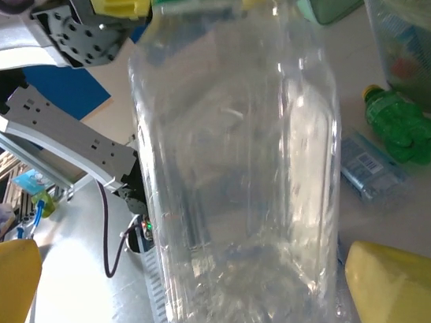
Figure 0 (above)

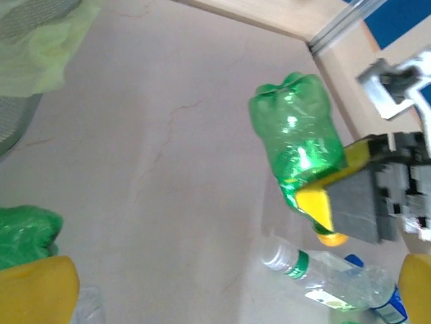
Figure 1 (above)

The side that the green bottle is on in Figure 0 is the right.
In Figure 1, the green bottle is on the right.
